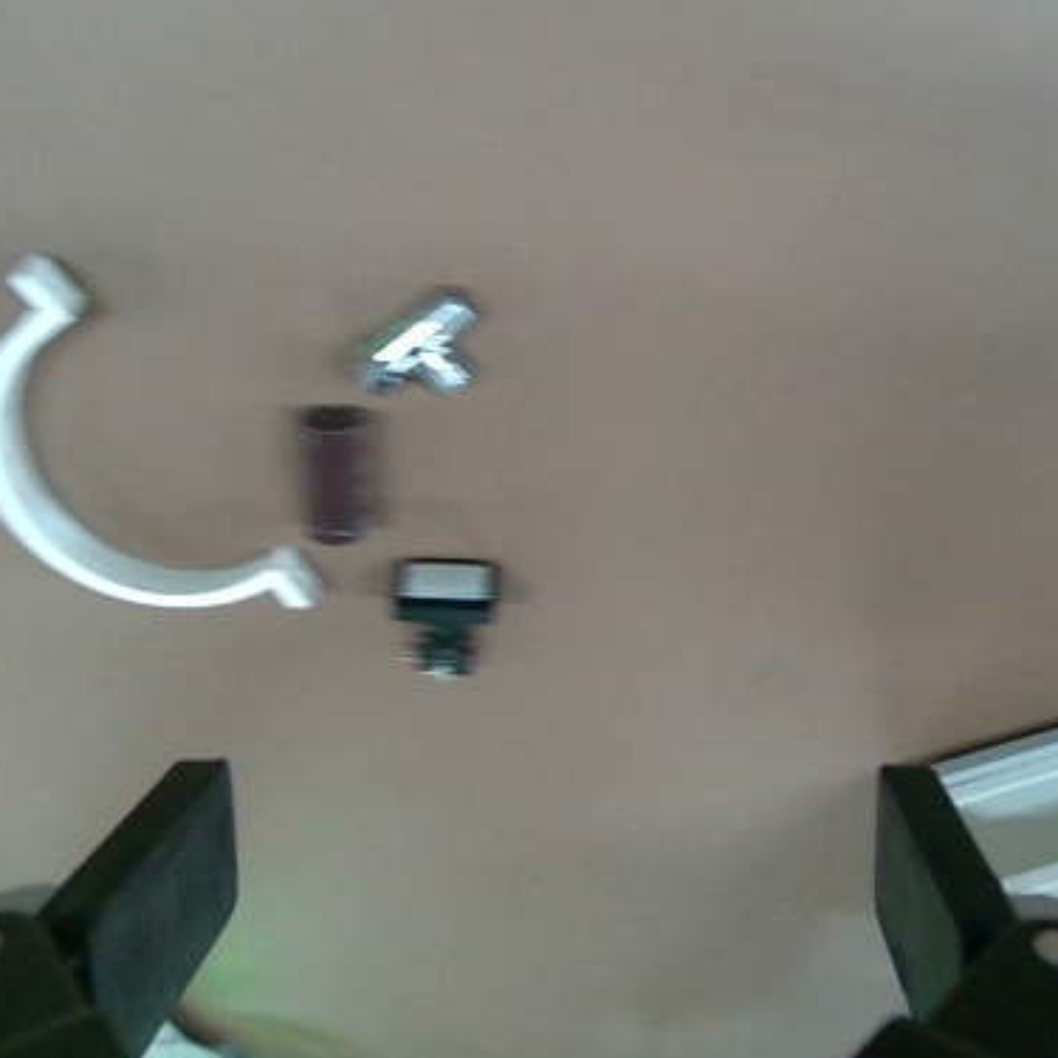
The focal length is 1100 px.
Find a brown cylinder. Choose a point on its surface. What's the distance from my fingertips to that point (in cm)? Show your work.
Where the fingertips would meet: at (555, 826), depth ≈ 16.4 cm
Brown cylinder: at (337, 430), depth ≈ 49.7 cm
Ahead = object depth - fingertip depth = 49.7 - 16.4 = 33.3 cm
Right of the fingertips ≈ -12.0 cm
Down from the fingertips ≈ -5.4 cm
Total distance = √(ahead² + right² + down²) = √(33.3² + (-12.0)² + (-5.4)²) = 35.8 cm
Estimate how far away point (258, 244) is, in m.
0.486
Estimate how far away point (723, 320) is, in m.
0.515
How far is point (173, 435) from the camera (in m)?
0.519
